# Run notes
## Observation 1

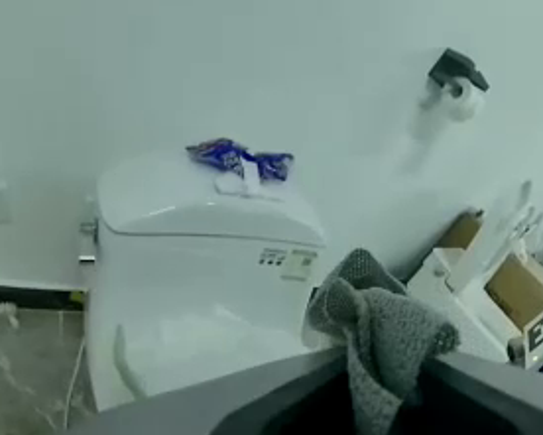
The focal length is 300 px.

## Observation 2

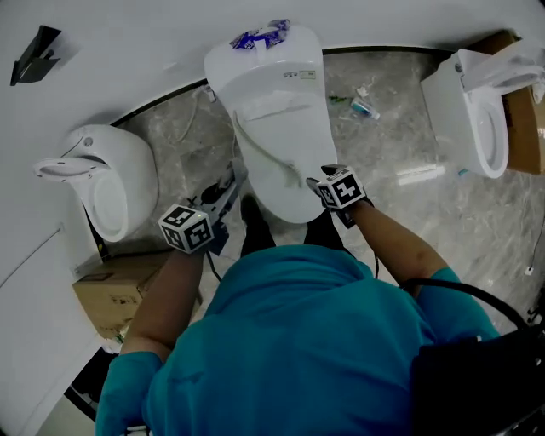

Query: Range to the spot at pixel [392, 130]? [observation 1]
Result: 0.831 m
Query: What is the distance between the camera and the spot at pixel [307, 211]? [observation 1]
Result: 0.553 m
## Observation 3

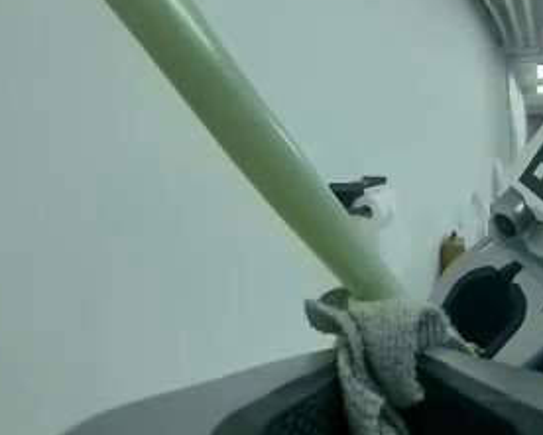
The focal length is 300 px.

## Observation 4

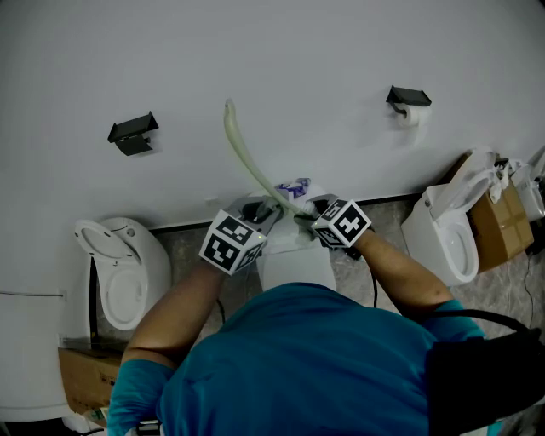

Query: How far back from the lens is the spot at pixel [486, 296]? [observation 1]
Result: 1.148 m
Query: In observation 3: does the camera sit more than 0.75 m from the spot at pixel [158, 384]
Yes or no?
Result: no
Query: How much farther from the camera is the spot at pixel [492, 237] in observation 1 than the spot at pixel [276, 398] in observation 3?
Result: 0.908 m
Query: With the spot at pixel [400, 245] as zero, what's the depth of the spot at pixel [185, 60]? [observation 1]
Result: -0.802 m
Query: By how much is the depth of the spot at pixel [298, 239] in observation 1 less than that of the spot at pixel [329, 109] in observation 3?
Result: 0.284 m
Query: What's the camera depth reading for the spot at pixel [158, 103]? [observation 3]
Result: 0.523 m
